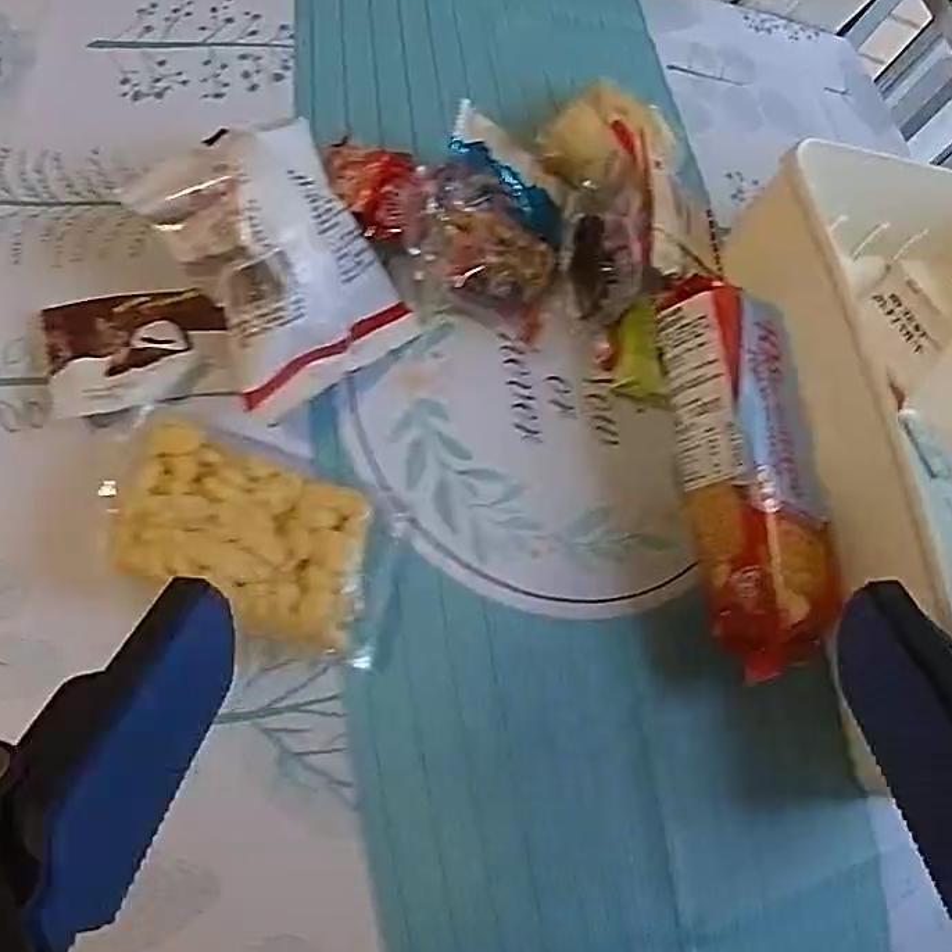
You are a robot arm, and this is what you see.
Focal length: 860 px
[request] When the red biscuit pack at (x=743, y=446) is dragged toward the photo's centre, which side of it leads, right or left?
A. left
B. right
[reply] A
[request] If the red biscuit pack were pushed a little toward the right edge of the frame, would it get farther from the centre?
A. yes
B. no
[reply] A
